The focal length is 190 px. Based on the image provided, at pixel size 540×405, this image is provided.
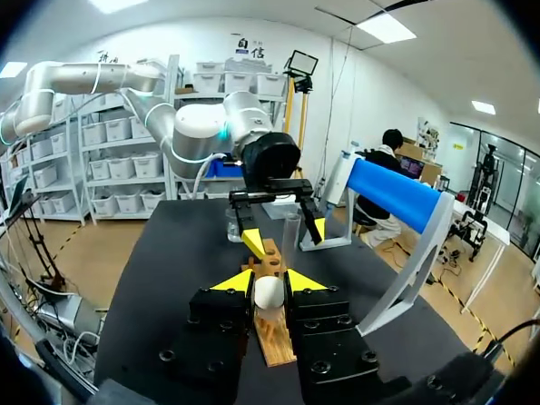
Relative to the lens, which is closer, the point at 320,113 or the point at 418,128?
the point at 320,113

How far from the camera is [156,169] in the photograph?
5.522 ft

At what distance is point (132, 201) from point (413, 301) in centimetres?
232.4

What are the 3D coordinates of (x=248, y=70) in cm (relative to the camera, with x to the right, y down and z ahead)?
(-26.9, -162.0, 193.7)

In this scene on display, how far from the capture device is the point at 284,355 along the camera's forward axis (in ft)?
0.73

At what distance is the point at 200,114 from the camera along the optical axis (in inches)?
12.77

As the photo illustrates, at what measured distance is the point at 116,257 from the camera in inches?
50.96

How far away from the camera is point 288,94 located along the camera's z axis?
1.64m

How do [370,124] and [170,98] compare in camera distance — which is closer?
[170,98]

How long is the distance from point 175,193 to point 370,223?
196.7 centimetres

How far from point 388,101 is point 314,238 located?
3614 millimetres

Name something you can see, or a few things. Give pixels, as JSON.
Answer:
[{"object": "small white stopper", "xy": [267, 291]}]

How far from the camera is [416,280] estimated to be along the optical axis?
0.905 ft

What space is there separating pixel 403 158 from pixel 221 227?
2213mm

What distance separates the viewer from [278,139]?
24.9 centimetres

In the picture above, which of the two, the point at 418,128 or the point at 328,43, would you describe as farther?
the point at 418,128

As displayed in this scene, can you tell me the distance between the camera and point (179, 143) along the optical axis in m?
0.34

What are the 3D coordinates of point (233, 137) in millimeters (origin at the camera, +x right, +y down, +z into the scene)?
(-67, -120, 335)
